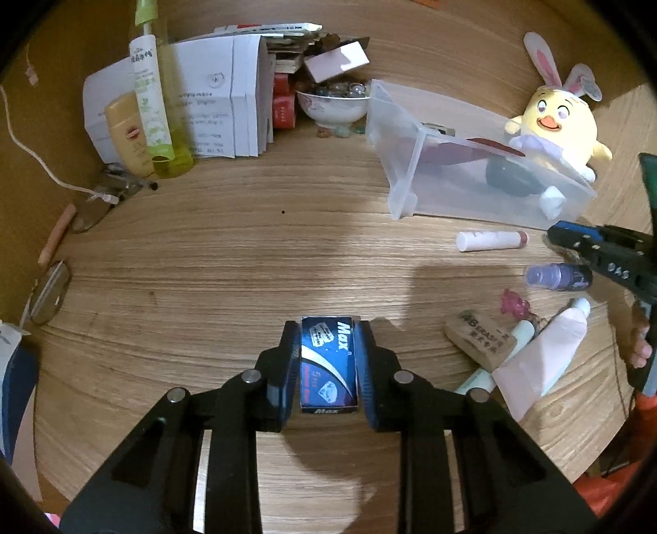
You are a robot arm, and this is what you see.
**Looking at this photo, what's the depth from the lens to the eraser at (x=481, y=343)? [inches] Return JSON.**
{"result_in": 4}

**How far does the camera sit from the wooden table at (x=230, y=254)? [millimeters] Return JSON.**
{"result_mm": 161}

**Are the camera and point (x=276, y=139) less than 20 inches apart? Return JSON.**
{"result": true}

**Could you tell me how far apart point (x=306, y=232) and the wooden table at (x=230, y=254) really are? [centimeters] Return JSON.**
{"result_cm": 6}

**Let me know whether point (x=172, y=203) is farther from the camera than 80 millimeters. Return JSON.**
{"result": true}

